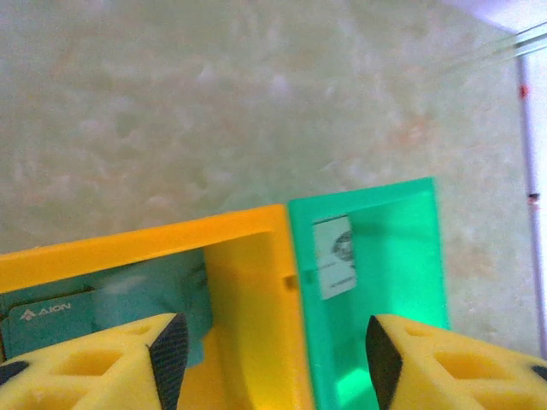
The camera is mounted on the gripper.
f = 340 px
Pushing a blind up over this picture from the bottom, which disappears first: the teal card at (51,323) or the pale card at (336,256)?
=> the teal card
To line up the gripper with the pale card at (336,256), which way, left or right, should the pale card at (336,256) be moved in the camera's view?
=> left
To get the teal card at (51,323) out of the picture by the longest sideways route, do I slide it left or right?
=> right
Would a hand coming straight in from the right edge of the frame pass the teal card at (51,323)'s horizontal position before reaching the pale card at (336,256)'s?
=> no
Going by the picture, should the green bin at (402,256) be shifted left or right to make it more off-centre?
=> right
